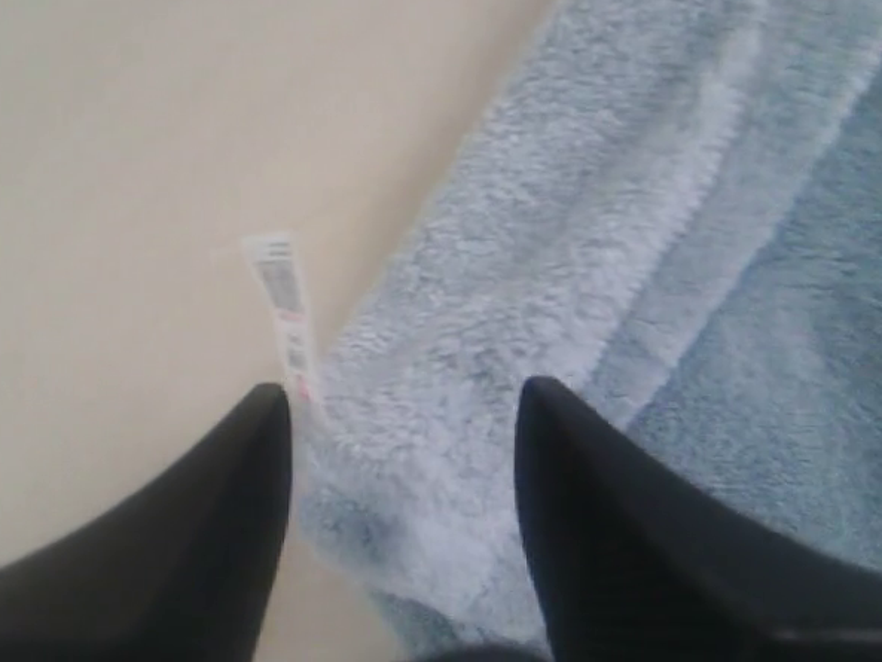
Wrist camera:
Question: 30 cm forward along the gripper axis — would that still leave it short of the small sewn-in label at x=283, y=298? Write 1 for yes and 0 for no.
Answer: 0

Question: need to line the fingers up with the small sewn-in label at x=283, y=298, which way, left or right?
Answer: My answer: left.

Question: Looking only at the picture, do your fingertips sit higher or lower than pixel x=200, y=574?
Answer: In the picture, the fingertips appear higher than pixel x=200, y=574.

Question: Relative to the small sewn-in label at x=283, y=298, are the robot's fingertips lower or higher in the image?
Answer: In the image, the robot's fingertips appear lower than the small sewn-in label at x=283, y=298.

